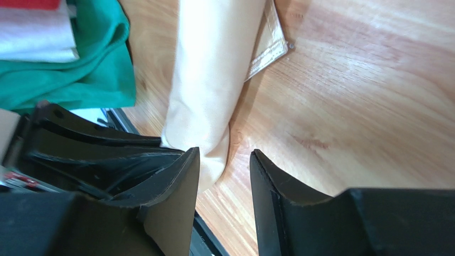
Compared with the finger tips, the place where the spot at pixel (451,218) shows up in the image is lower.
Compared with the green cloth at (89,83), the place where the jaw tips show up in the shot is lower.
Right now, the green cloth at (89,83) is 26.8 centimetres from the gripper tips.
